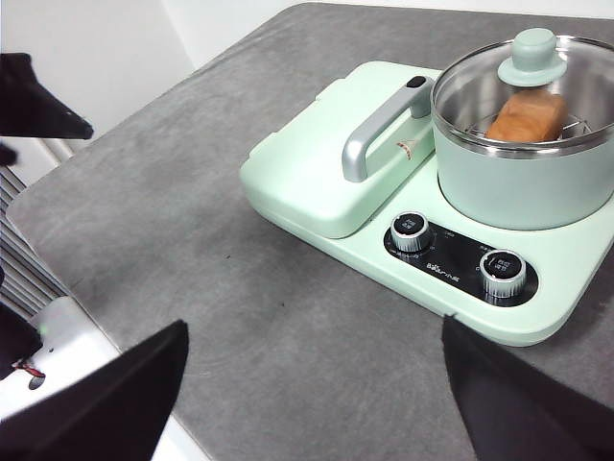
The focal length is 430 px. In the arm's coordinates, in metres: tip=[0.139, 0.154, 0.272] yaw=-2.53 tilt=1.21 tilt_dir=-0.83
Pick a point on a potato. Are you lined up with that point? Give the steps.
Potato: pixel (527, 116)
Going straight down, the gripper lands: below the picture
Gap right in the picture ≈ 0.139 m
Gap up in the picture ≈ 0.241 m
Picture right, in the arm's axes = (cos(yaw), sin(yaw)) = (cos(-2.53), sin(-2.53)) = (-0.819, -0.574)
Picture up, in the arm's axes = (-sin(yaw), cos(yaw)) = (0.574, -0.819)
Move = gap right * picture right + gap up * picture up = 0.139 * (-0.819, -0.574) + 0.241 * (0.574, -0.819) = (0.024, -0.277) m
Target = tip + move = (0.139, 0.154) + (0.024, -0.277) = (0.163, -0.123) m
Distance to move = sqrt(0.024^2 + (-0.277)^2) = 0.278 m
Lined up (within 0.02 m)? 0.278 >= 0.02, so no
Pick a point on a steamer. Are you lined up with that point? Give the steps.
Steamer: pixel (522, 188)
Going straight down, the gripper lands: below the picture
Gap right in the picture ≈ 0.122 m
Gap up in the picture ≈ 0.198 m
Picture right, in the arm's axes = (cos(yaw), sin(yaw)) = (cos(-2.53), sin(-2.53)) = (-0.819, -0.574)
Picture up, in the arm's axes = (-sin(yaw), cos(yaw)) = (0.574, -0.819)
Move = gap right * picture right + gap up * picture up = 0.122 * (-0.819, -0.574) + 0.198 * (0.574, -0.819) = (0.014, -0.232) m
Target = tip + move = (0.139, 0.154) + (0.014, -0.232) = (0.153, -0.078) m
Distance to move = sqrt(0.014^2 + (-0.232)^2) = 0.232 m
Lined up (within 0.02 m)? 0.232 >= 0.02, so no
